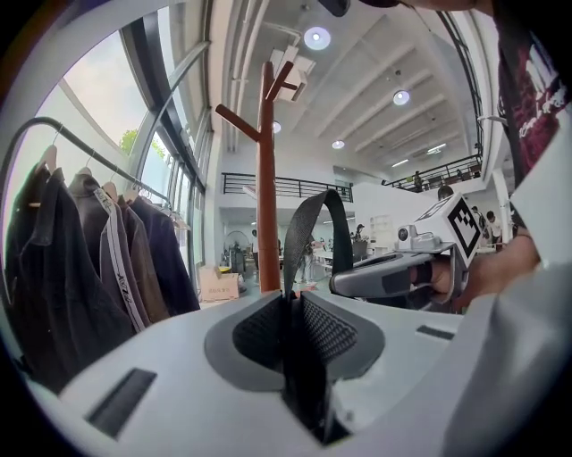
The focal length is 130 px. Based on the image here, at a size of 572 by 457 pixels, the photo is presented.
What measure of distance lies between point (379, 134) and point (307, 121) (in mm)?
3068

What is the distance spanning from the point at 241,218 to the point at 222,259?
151.5 centimetres

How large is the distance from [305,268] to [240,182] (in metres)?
3.526

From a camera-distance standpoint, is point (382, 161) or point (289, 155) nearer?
point (289, 155)

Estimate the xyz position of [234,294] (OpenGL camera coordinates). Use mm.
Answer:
(-996, -1289, -2294)

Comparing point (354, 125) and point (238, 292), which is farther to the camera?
point (354, 125)

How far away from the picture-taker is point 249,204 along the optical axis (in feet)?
14.580

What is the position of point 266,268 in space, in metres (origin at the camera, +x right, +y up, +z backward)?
(-0.030, -0.061, -0.191)

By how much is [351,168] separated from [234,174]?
205.77 inches

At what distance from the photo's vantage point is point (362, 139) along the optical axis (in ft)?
15.936

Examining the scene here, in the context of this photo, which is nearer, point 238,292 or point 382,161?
point 238,292

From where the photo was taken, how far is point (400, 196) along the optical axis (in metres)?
4.206

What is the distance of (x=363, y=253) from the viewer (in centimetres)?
379.2

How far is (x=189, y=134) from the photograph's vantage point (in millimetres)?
1490

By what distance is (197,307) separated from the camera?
521 mm

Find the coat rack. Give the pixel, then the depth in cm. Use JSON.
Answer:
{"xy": [266, 179], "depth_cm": 20.0}

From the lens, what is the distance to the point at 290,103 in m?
3.298

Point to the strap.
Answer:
(308,224)

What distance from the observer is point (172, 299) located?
428 millimetres
